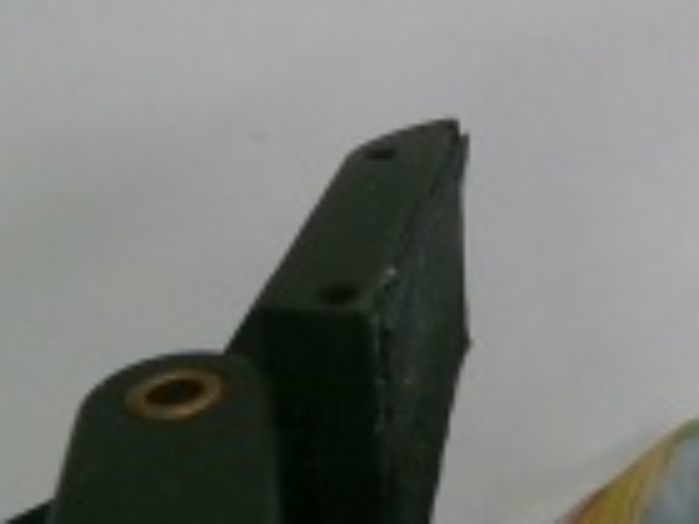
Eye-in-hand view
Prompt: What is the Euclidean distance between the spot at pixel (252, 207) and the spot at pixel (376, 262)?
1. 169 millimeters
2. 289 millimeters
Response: 1

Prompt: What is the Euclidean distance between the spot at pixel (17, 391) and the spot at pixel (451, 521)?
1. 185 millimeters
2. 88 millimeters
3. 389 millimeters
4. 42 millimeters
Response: 2

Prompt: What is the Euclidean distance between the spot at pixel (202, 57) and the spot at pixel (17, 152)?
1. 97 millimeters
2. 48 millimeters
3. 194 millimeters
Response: 2

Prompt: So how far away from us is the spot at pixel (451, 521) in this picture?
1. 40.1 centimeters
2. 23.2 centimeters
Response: 2

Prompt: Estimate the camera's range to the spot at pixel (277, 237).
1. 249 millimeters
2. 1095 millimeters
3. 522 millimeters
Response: 1

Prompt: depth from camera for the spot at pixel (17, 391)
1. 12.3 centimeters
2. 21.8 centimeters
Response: 2

